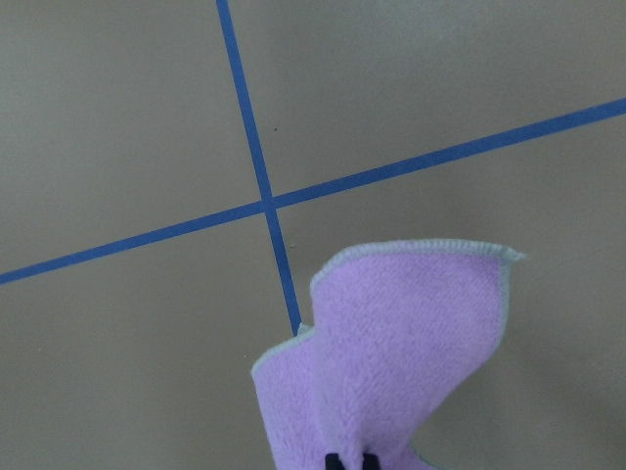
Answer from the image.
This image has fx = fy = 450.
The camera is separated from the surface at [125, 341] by 42.3 centimetres.
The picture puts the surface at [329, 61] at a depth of 35.1 centimetres.
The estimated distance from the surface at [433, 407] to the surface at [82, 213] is 37.7 centimetres.
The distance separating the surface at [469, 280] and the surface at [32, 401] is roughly 47.4 centimetres.
